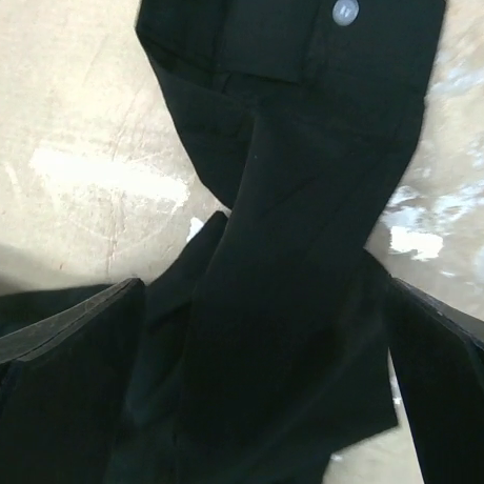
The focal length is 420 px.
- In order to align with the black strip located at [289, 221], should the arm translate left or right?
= right
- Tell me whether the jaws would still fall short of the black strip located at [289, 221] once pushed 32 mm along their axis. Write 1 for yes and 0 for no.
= 1
